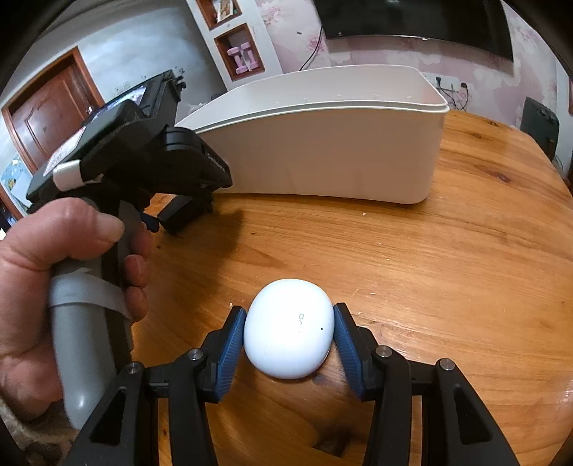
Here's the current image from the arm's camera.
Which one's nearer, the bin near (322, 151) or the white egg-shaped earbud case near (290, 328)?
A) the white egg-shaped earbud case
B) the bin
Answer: A
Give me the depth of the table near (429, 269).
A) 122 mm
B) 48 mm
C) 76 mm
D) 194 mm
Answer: A
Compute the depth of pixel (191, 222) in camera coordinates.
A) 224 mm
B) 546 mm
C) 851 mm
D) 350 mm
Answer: A
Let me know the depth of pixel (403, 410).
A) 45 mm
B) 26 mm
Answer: A
